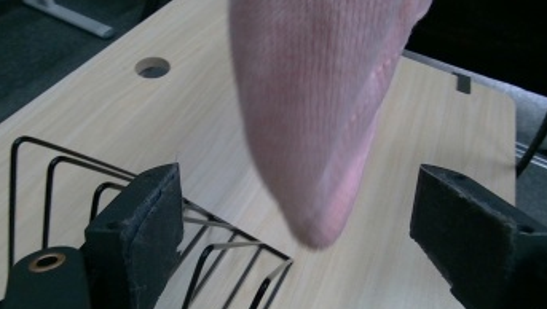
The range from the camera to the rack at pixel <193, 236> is 14 inches.
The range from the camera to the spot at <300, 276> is 13 inches.
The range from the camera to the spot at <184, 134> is 17 inches.
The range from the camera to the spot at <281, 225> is 15 inches.
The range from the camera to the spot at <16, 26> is 63 inches.
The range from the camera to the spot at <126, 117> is 17 inches.
